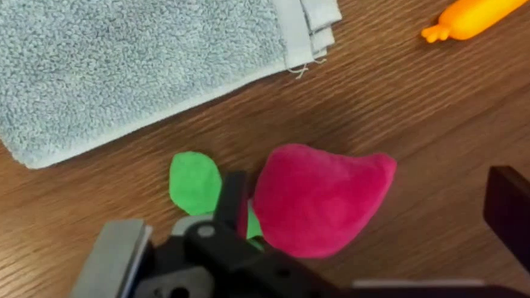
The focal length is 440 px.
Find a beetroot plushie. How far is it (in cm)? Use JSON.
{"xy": [320, 191], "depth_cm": 18.7}
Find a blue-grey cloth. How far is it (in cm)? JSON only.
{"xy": [106, 18], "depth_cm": 19.9}
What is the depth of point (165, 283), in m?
0.108
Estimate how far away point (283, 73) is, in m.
0.234
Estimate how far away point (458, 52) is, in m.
0.246
